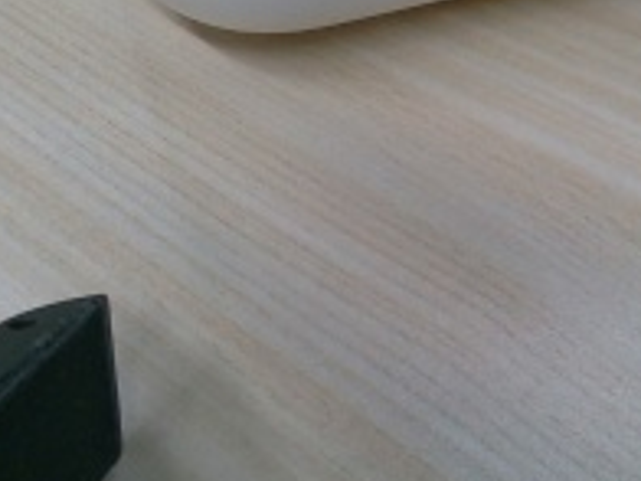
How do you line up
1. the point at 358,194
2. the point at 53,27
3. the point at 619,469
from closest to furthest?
the point at 619,469 < the point at 358,194 < the point at 53,27

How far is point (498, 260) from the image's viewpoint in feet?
0.366

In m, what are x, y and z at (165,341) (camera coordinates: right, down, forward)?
(-0.023, 0.015, 0.110)

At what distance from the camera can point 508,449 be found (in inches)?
3.85

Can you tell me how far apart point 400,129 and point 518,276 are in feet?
0.111

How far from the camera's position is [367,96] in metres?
0.128

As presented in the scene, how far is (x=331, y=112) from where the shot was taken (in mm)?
127

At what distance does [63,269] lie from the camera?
0.117 m

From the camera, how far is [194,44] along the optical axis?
13.7 cm

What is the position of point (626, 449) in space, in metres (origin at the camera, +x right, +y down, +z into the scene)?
(0.044, 0.030, 0.096)

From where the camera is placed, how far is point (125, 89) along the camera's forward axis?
0.133 meters

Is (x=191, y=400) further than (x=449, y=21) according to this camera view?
No

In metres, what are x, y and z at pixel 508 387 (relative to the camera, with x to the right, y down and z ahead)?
(0.028, 0.022, 0.102)

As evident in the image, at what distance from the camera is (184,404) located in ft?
0.346

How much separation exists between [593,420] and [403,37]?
7.7 centimetres

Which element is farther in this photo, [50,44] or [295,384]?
[50,44]

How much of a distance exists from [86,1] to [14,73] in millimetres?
20

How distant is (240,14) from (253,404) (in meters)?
0.067

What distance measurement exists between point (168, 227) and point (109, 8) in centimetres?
5.1

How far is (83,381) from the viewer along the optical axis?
74 millimetres

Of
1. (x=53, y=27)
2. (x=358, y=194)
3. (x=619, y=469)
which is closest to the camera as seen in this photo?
(x=619, y=469)
